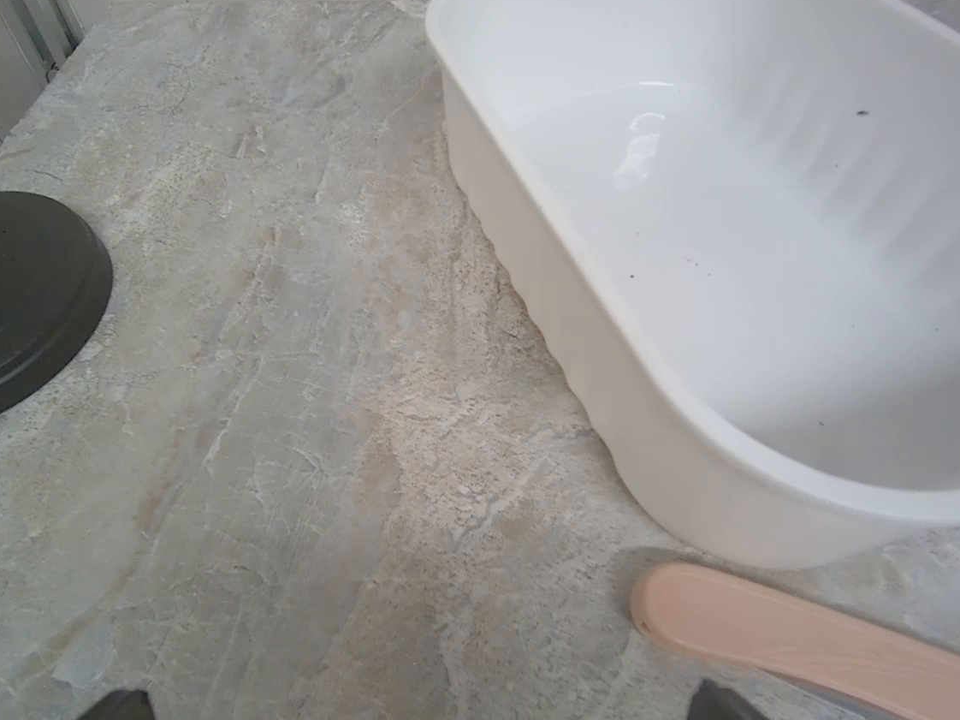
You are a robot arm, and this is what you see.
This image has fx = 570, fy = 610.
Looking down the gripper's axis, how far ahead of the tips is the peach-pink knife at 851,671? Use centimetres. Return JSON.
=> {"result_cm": 3}
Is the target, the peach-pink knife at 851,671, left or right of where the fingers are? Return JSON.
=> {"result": "right"}
